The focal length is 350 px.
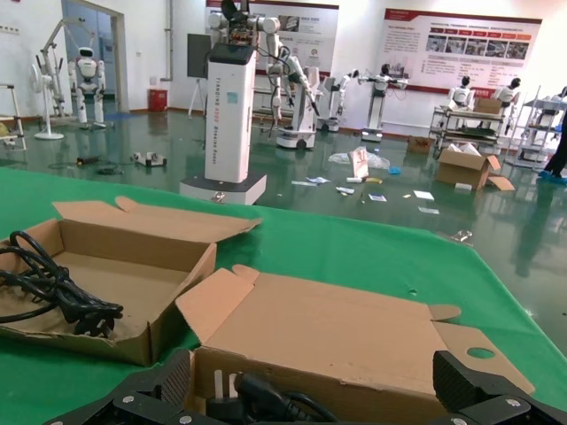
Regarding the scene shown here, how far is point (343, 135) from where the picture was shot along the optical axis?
695.6 centimetres

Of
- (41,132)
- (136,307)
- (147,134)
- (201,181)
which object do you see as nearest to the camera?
(136,307)

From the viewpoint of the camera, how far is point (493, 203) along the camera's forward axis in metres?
3.925

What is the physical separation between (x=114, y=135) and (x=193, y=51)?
245.2 centimetres

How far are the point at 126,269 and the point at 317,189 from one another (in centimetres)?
331.3

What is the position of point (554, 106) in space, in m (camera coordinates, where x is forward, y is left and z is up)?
(5.021, -3.933, 1.581)

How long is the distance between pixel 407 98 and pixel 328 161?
100.14 inches

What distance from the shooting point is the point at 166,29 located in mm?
6583

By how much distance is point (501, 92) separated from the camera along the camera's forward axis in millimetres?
5468

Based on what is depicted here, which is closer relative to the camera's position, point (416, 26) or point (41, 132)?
point (41, 132)

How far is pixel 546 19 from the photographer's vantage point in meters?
5.596

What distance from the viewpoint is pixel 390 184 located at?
4227mm

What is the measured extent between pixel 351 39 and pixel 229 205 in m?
6.600

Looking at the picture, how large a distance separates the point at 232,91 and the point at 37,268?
222.0 cm

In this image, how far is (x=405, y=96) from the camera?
6.417 m

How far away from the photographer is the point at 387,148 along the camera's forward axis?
20.498ft

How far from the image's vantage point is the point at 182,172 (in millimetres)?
3856

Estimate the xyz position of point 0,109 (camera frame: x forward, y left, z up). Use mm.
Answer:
(4134, 3433, 1269)

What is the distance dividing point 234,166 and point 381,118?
188.54 inches

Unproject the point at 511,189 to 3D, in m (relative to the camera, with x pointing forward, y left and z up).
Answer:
(4.487, -2.951, 0.322)

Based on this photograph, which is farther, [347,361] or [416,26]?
[416,26]

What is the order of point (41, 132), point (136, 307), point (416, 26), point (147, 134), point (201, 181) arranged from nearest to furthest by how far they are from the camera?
point (136, 307)
point (201, 181)
point (41, 132)
point (147, 134)
point (416, 26)
